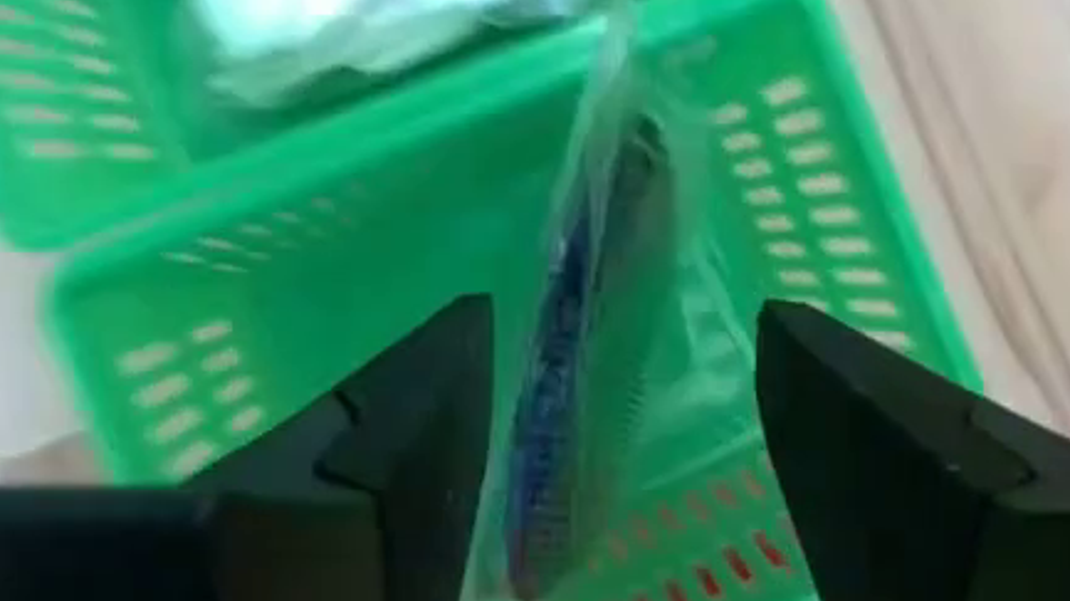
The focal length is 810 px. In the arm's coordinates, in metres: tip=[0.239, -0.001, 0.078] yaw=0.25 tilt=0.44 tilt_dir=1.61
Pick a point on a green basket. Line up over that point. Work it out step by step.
Green basket: pixel (233, 307)
Where the gripper would land: (554, 286)
Gap right in the image ~ -0.076 m
Gap up in the image ~ -0.004 m
Image right, in the arm's axes = (cos(yaw), sin(yaw)) = (cos(0.25), sin(0.25)) = (0.969, 0.247)
Image up, in the arm's axes = (-sin(yaw), cos(yaw)) = (-0.247, 0.969)
Move = gap right * image right + gap up * image up = -0.076 * (0.969, 0.247) + (-0.004) * (-0.247, 0.969) = (-0.073, -0.023) m
Target = tip + move = (0.239, -0.001) + (-0.073, -0.023) = (0.166, -0.024) m
Distance to move = sqrt((-0.073)**2 + (-0.023)**2) = 0.077 m
Lined up already (within 0.02 m)? 0.077 >= 0.02, so no
